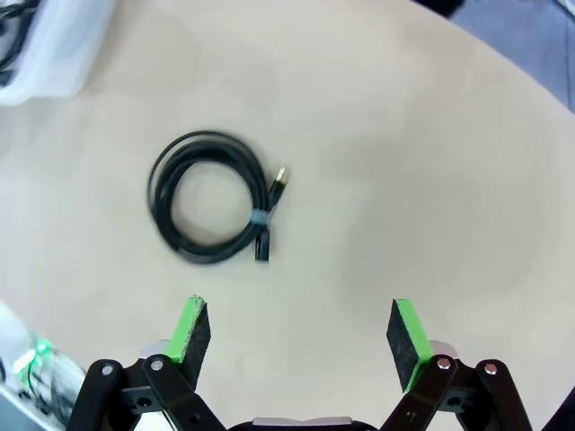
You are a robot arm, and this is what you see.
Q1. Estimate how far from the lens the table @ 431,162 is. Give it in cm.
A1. Approximately 29.8 centimetres

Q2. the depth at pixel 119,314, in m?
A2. Approximately 0.351 metres

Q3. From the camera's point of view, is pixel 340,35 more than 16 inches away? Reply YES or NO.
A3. NO

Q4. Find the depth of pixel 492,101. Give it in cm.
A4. Approximately 28.1 centimetres

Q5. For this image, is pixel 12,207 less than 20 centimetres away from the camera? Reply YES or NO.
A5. NO

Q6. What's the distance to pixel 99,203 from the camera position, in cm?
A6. Approximately 32.9 centimetres

